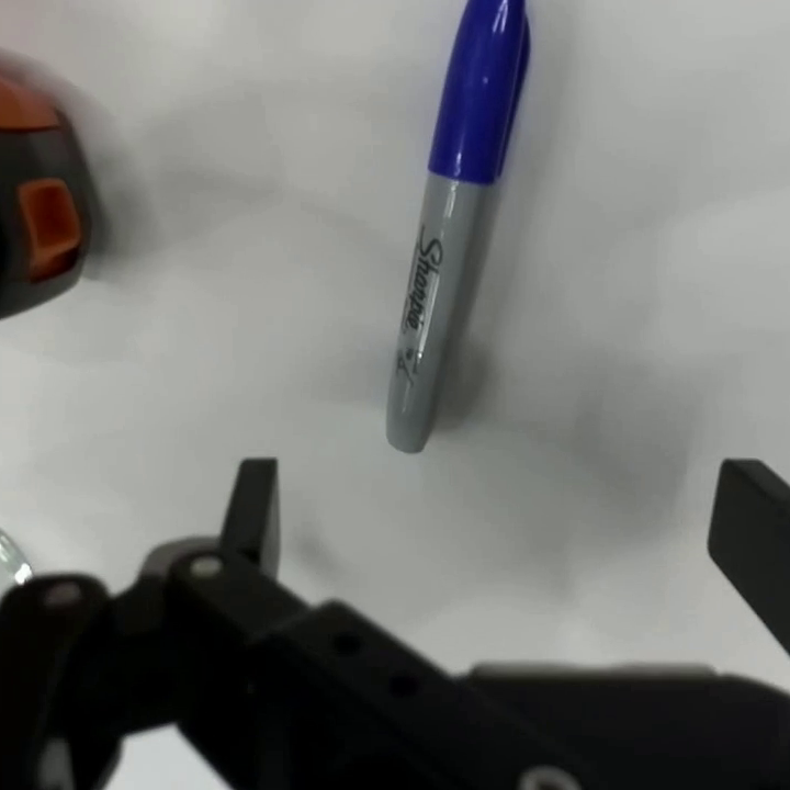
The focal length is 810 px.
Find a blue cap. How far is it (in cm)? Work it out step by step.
Position in the image: (489, 61)
Endpoints: (446, 79), (519, 97)
Apparent size = √((519 − 446)² + (97 − 79)²) = 75 px
Actual size ≈ 2.0 cm
Depth = focal length × actual size / apparent size = 810 × 2.0 / 75 = 21.6 cm
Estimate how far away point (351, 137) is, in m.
0.23
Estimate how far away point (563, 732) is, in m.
0.09
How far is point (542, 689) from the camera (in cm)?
9.4
